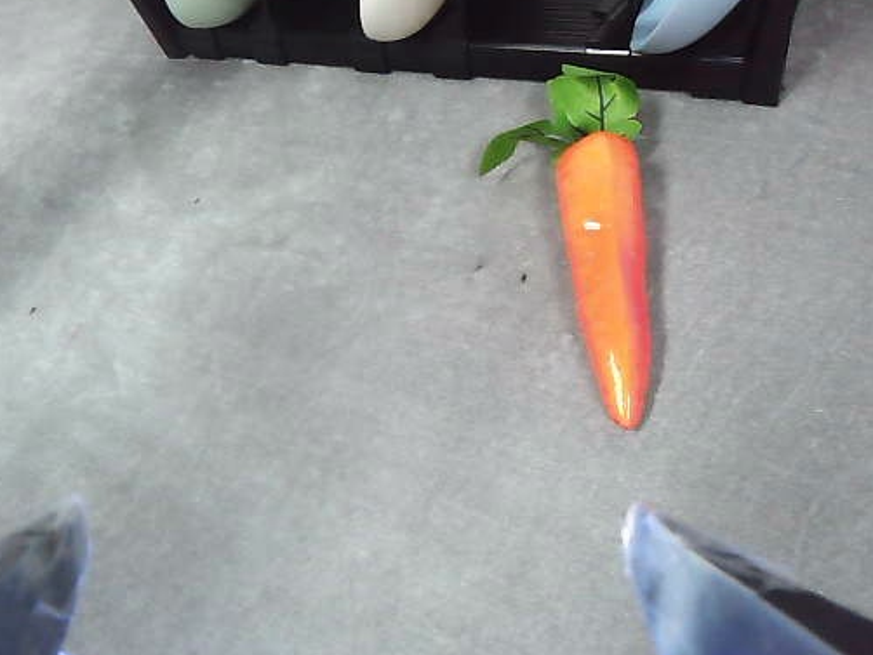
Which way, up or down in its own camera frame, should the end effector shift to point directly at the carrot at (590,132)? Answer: It's up.
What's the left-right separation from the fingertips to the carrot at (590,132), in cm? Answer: 11.1 centimeters to the right, approximately.
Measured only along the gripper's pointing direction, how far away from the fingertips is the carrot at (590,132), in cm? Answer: The carrot at (590,132): 28.2 centimeters.
